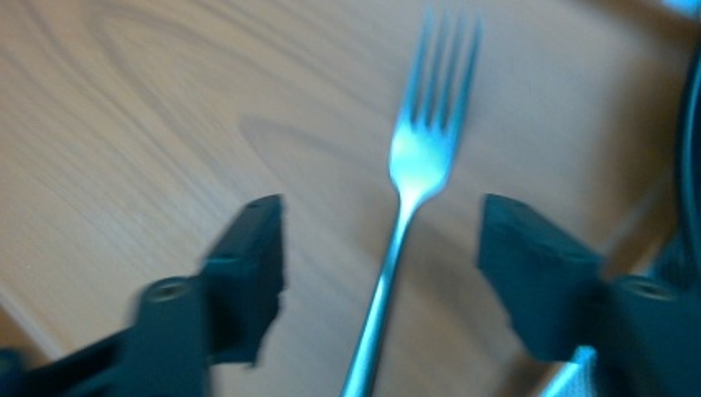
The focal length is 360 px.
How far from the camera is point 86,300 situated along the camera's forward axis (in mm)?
167

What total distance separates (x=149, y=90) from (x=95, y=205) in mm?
61

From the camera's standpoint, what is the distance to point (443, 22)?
0.141 metres

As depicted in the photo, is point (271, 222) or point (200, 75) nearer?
point (271, 222)

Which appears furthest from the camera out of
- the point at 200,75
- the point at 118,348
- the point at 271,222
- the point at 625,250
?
the point at 200,75

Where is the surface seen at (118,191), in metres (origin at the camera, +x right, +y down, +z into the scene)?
(-0.109, -0.003, 0.168)

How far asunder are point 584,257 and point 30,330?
229 mm

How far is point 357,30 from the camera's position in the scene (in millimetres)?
148

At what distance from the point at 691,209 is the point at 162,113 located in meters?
0.202

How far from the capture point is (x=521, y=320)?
8.1cm

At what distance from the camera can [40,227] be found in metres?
0.175

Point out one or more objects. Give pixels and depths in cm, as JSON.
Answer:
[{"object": "fork", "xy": [414, 157], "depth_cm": 14.0}]

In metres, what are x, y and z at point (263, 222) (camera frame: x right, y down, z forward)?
(-0.020, 0.006, 0.084)

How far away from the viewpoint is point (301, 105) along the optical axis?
5.97 inches

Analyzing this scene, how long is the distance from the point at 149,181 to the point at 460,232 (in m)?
0.138

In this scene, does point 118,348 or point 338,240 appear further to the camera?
point 338,240

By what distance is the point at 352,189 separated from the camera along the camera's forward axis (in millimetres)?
145

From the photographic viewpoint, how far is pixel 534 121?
0.432 ft
